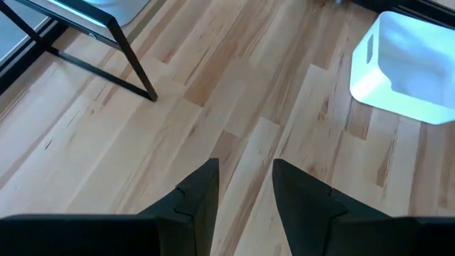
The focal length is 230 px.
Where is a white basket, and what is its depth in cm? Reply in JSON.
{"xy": [403, 54], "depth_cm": 44.5}
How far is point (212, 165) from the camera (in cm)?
9.7
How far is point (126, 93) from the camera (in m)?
0.366
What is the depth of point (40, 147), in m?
0.323
